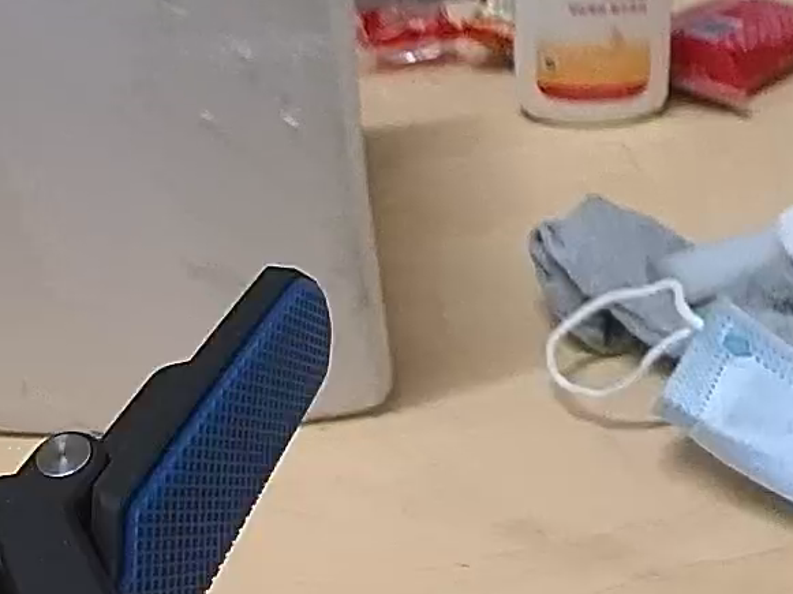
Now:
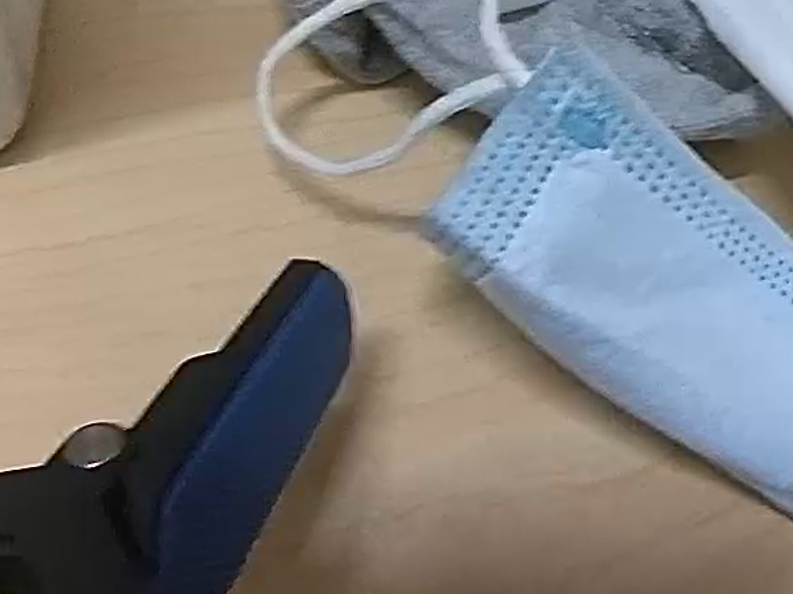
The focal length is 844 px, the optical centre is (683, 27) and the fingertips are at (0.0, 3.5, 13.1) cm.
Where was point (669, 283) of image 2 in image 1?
out of view
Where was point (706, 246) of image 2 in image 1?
out of view
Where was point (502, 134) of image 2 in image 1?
[694, 352]
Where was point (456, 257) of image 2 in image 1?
[675, 424]
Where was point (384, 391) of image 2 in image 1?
[642, 514]
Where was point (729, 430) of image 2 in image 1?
out of view
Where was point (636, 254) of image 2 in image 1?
[777, 410]
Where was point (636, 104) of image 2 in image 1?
[764, 331]
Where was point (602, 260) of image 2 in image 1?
[756, 414]
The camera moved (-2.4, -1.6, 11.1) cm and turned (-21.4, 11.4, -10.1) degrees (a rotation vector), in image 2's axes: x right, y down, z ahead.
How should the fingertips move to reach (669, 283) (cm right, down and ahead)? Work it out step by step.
Match in image 1: out of view, so can't triangulate
Depth: about 12.7 cm
Right of the camera = (x - centre x) * depth / focal length = (669 - 683) * 12.7 / 844 = -0.2 cm
Down from the camera = (y - centre y) * depth / focal length = (283 - 27) * 12.7 / 844 = 3.9 cm
Offset = (right, down, depth) - fingertips = (-0.2, 3.9, 12.7) - (0.0, 3.5, 13.1) = (-0.2, 0.4, -0.4) cm
Would the fingertips close on that exact spot? yes
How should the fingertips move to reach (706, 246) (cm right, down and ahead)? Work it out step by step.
Match in image 1: out of view, so can't triangulate
Depth: about 13.4 cm
Right of the camera = (x - centre x) * depth / focal length = (706 - 683) * 13.4 / 844 = 0.4 cm
Down from the camera = (y - centre y) * depth / focal length = (246 - 27) * 13.4 / 844 = 3.5 cm
Offset = (right, down, depth) - fingertips = (0.4, 3.5, 13.4) - (0.0, 3.5, 13.1) = (0.4, 0.0, 0.3) cm
Would the fingertips close on that exact spot? yes
